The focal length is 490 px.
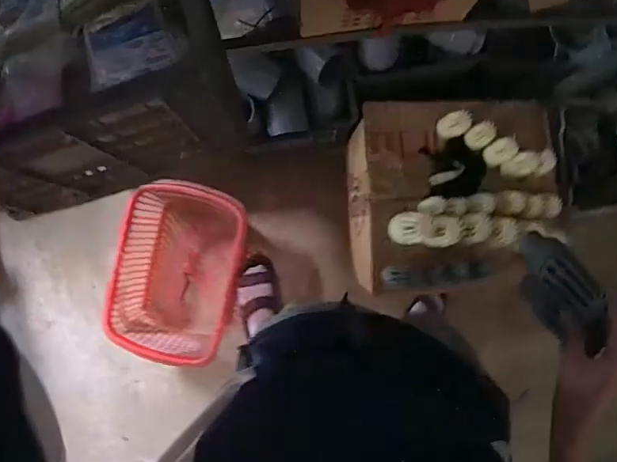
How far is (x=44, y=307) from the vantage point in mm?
1368

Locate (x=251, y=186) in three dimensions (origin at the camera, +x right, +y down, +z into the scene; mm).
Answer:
(-172, -135, 1458)

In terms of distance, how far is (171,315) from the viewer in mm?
1386

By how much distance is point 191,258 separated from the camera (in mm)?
1391

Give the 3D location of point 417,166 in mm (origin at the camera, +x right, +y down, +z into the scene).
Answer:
(251, -139, 1079)

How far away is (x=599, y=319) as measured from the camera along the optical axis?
0.42 meters

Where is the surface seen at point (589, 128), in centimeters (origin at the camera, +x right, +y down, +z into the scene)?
(80.9, -25.1, 118.4)

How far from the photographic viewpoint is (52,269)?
1.37 meters

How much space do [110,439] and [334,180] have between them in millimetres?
1065

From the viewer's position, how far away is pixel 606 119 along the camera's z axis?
115.4 cm

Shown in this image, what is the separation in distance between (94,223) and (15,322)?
42.9 cm

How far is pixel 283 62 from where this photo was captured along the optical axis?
976 mm

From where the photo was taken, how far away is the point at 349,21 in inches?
22.20

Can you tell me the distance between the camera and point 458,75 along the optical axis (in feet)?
3.63
